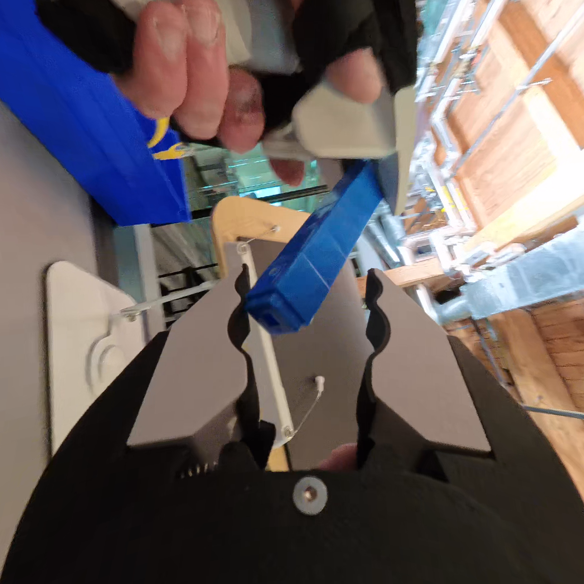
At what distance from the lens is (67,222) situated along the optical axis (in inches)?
13.20

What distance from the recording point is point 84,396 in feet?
0.915

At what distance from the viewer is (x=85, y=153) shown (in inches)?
13.41

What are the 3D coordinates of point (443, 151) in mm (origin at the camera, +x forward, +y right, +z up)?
(3186, 1727, 1578)

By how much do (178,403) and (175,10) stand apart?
0.126 meters

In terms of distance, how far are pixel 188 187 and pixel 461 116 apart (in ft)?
12.362

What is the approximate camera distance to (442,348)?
0.083 metres

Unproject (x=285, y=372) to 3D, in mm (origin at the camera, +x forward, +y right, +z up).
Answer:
(317, -5, -89)

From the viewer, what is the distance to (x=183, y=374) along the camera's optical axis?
7.8cm

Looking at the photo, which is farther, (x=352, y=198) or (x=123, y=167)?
(x=123, y=167)

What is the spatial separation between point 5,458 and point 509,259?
2.813 meters

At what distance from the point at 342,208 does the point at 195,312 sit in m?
0.083

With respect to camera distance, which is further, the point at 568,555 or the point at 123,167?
the point at 123,167

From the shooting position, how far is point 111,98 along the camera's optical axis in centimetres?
29.0

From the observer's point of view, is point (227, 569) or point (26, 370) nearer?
point (227, 569)

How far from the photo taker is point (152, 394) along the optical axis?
73 mm

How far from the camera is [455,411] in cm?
6.6
